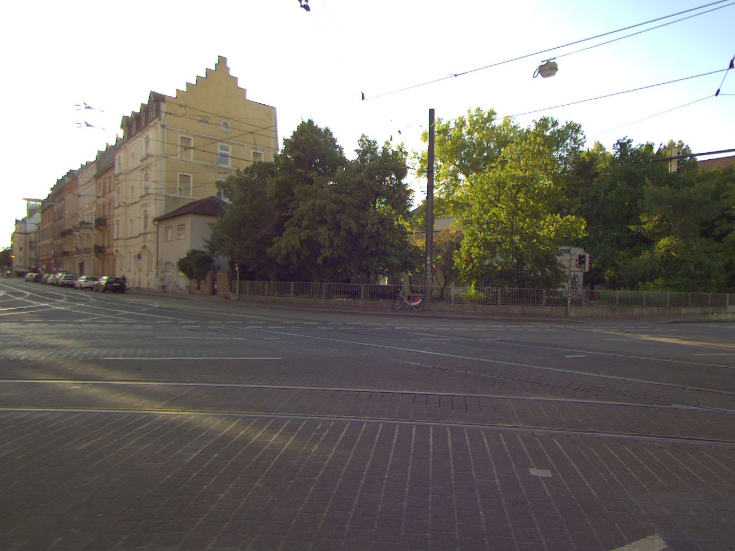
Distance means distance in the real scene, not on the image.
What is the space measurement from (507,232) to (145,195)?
122 ft

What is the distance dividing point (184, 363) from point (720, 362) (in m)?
10.5

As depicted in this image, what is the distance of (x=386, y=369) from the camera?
322 inches

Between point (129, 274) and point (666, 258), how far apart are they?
168 ft

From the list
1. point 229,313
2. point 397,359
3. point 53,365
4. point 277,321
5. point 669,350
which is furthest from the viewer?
point 229,313

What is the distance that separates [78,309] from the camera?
1868 cm

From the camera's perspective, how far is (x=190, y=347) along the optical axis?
395 inches

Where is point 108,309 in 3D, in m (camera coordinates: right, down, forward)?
(-9.77, 1.24, 19.08)

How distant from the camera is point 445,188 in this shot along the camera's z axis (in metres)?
59.5

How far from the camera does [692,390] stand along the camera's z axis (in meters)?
6.92

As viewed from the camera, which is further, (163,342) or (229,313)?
(229,313)

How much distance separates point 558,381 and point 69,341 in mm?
9429

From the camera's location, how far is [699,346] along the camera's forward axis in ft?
40.0

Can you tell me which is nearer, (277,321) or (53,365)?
(53,365)

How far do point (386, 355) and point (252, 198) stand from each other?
23006 millimetres

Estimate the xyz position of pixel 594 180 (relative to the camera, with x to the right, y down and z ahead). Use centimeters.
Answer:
(2376, -955, 4997)

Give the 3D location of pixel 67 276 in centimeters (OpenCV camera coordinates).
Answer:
(-3548, 16, 6025)

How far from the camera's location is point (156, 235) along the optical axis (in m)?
47.4

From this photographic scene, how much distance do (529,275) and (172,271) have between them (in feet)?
102

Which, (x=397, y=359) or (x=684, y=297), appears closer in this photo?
(x=397, y=359)

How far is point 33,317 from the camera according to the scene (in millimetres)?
14900

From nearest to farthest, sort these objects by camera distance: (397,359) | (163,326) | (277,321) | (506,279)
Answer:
(397,359)
(163,326)
(277,321)
(506,279)

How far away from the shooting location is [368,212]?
86.9 ft
